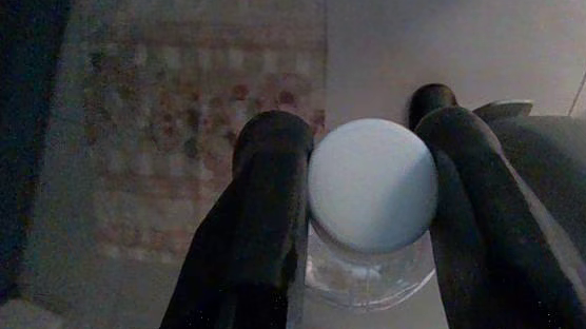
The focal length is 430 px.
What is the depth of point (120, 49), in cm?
69.0
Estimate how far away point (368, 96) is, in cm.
64.0
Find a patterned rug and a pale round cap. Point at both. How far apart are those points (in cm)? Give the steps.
Patterned rug: pixel (200, 12), depth ≈ 66.1 cm
Pale round cap: pixel (373, 178), depth ≈ 8.2 cm
Gap across the image ≈ 27.4 cm
Depth gap = 66.1 - 8.2 = 57.9 cm
Distance = √(gap across the image² + depth gap²) = √(27.4² + 57.9²) = 64.1 cm
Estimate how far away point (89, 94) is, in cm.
71.0
